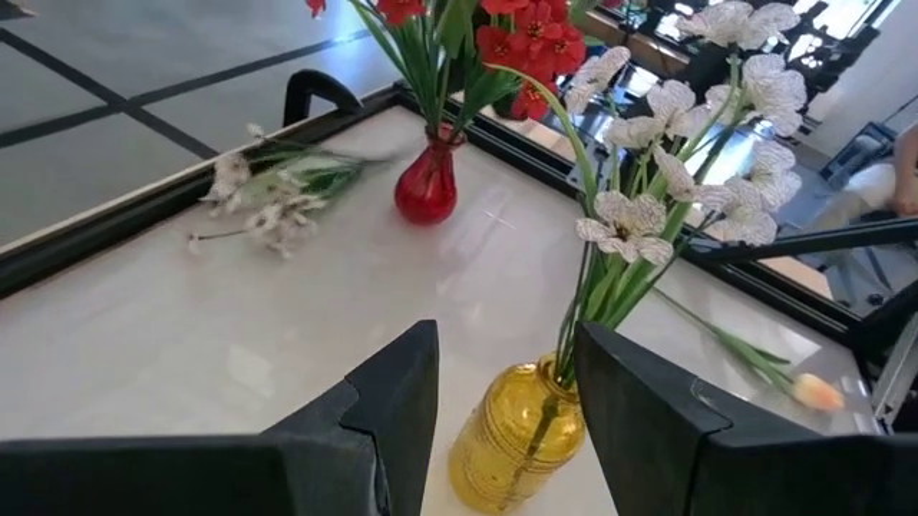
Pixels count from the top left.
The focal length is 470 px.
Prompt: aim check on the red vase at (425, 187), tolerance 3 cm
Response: nope

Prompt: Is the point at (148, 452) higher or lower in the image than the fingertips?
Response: The point at (148, 452) is lower in the image.

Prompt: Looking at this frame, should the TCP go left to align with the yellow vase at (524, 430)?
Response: nope

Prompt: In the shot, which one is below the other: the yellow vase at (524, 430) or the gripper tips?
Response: In the shot, the yellow vase at (524, 430) is below the gripper tips.

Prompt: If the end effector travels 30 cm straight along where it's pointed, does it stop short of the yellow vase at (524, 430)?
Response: nope

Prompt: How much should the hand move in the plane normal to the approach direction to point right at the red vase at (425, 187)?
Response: Move 51 mm to the left and 36 mm down.

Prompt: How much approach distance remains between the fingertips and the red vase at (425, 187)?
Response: 383 mm from the fingertips.

